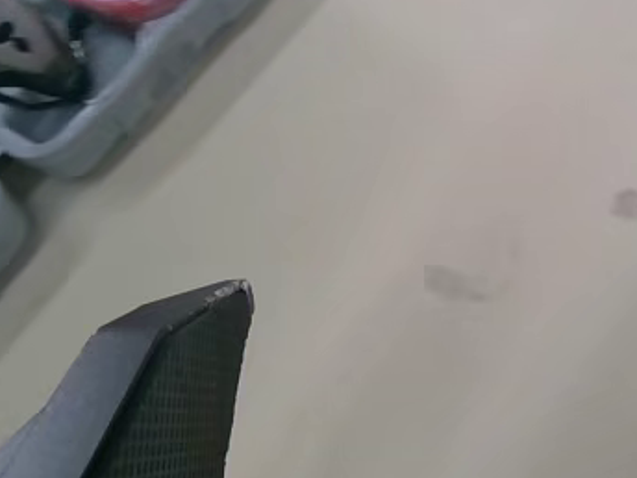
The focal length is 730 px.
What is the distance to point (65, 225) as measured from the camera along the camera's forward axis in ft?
0.765

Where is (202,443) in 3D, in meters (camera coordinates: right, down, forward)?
(-0.013, 0.023, 0.084)

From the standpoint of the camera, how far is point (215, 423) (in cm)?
8.9

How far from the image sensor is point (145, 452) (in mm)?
69

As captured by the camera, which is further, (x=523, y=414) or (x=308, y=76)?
(x=308, y=76)

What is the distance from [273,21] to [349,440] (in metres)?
0.147

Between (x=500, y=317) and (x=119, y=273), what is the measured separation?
11.0 centimetres

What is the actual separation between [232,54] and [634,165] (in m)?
0.135

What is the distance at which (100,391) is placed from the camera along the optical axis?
0.225 ft

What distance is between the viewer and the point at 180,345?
0.077 m

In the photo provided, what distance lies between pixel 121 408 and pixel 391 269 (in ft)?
0.423

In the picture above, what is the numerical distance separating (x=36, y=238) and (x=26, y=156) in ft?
0.081

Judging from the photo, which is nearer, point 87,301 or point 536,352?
point 536,352

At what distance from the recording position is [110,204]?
0.760ft

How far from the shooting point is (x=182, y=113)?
241 millimetres

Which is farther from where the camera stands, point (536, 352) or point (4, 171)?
point (4, 171)

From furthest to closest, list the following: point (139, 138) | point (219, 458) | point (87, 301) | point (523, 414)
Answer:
point (139, 138), point (87, 301), point (523, 414), point (219, 458)

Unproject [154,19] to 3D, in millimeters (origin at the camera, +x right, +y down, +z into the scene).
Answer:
(-52, -71, 243)

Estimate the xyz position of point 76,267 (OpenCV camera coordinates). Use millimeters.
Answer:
(-69, 8, 223)

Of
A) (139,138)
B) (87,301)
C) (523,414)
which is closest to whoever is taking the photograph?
(523,414)

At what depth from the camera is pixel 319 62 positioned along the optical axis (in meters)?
0.234

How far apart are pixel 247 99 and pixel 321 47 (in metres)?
0.029

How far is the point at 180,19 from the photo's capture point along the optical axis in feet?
0.785
